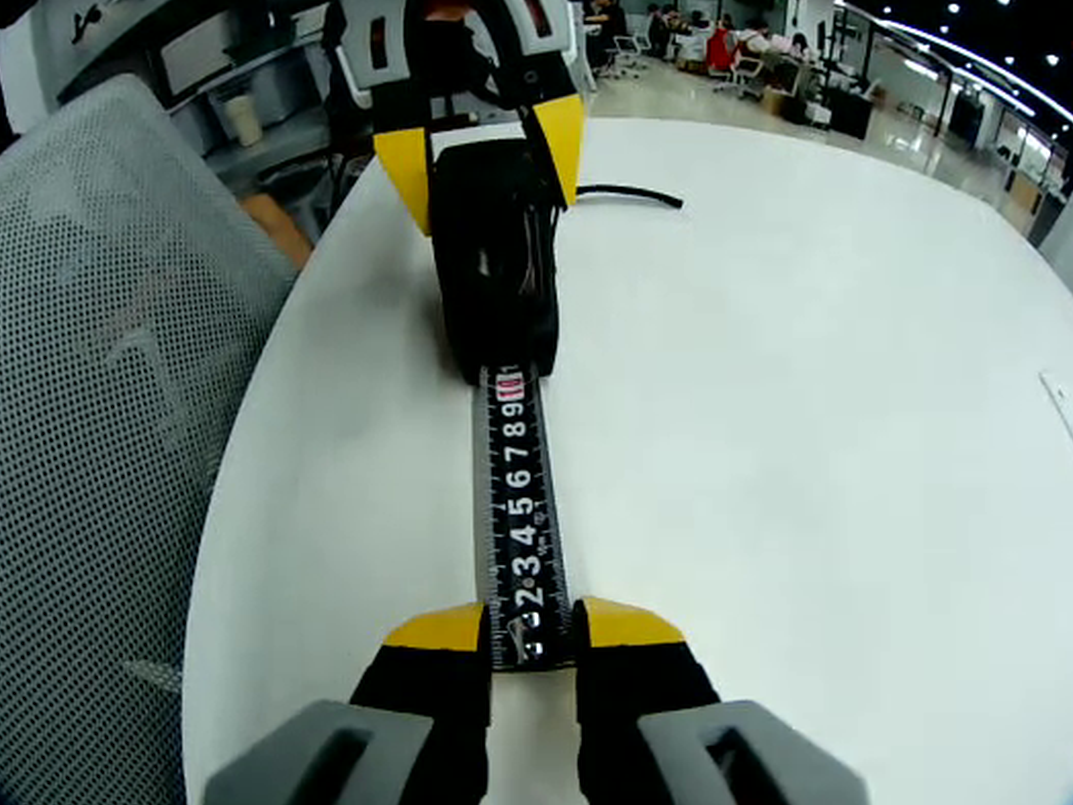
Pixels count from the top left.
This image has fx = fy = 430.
Q: What width must the gripper clear to close on the black tape measure at pixel 527,601, in cm?
A: approx. 2.3 centimeters
Q: From this vantage point, how far off is the black tape measure at pixel 527,601, in cm?
A: approx. 11.2 centimeters
